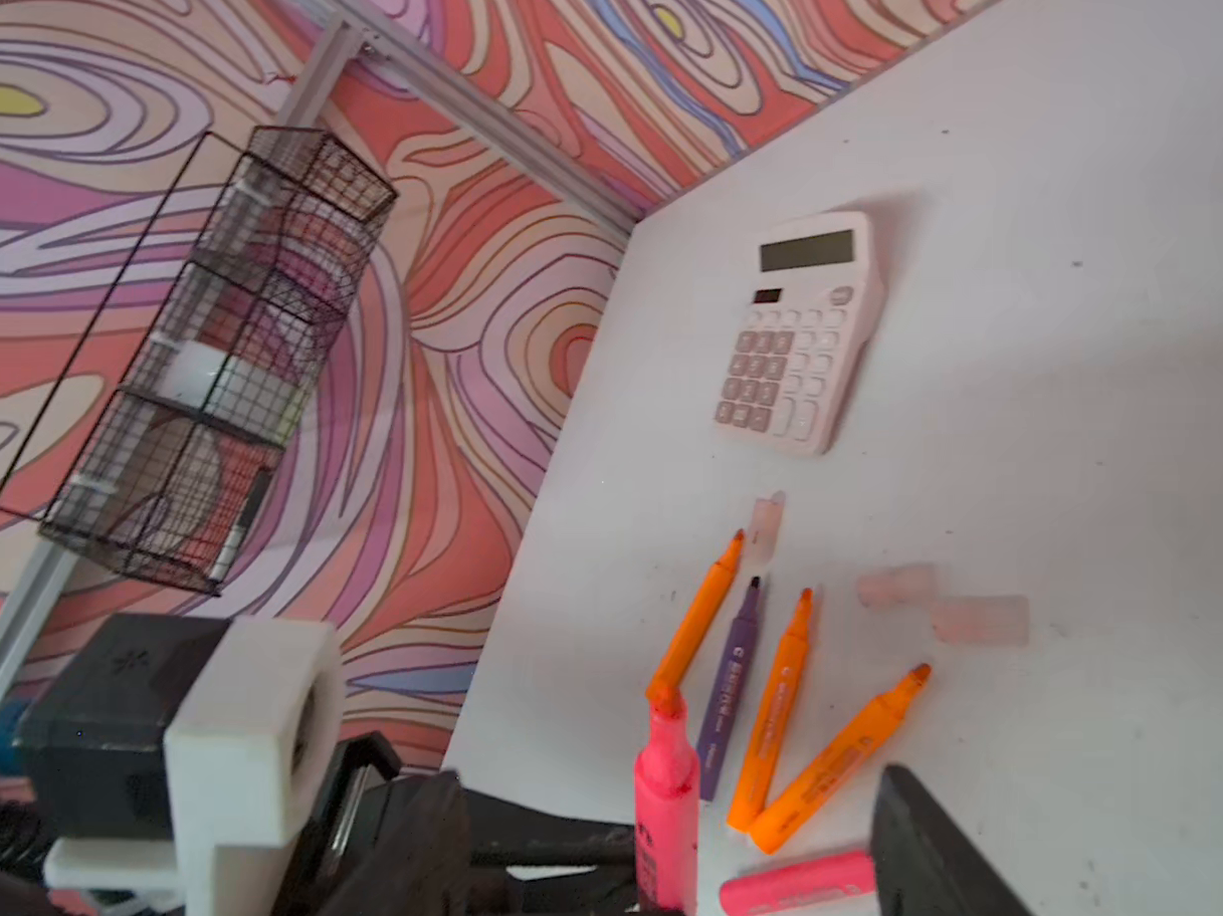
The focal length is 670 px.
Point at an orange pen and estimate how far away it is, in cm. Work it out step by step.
Location: (880, 716)
Endpoints: (756, 846), (930, 667)
Size in the image = sqrt((930 - 756)^2 + (846 - 667)^2) = 250 px
Actual size ≈ 11.8 cm
Depth = focal length * actual size / size in the image = 670 * 11.8 / 250 = 31.6 cm
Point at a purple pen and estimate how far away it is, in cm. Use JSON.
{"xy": [733, 658], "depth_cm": 39.0}
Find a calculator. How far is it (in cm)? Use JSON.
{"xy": [807, 327], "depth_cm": 43.9}
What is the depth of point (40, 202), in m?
0.59
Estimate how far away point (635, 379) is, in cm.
67.6
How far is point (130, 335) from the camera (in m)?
0.61
